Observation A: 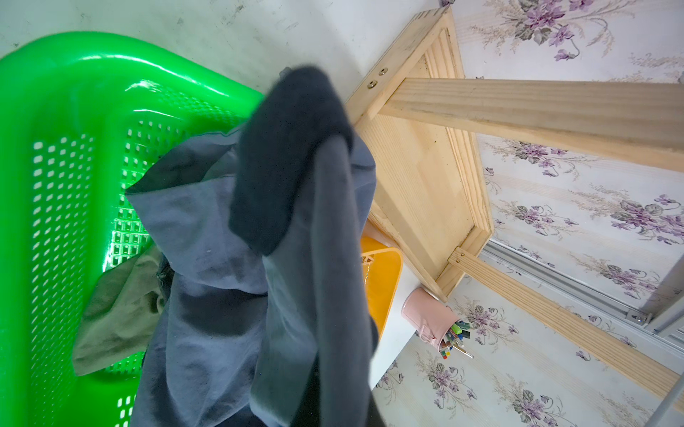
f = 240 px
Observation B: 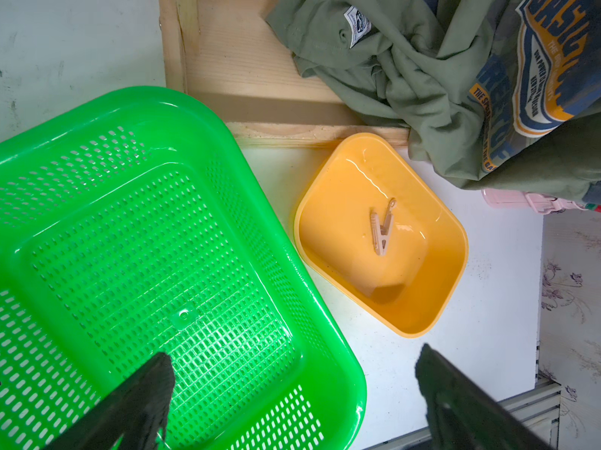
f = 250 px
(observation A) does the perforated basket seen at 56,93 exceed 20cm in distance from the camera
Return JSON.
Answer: {"value": false}
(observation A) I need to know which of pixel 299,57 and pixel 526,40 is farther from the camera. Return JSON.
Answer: {"value": "pixel 526,40"}
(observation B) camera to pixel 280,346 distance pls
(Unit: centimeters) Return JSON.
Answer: {"value_cm": 33.4}
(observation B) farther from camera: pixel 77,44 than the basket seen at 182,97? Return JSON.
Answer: {"value": true}
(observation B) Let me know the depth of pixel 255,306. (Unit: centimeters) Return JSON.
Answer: {"value_cm": 31.8}
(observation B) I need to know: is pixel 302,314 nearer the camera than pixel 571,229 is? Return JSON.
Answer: {"value": true}
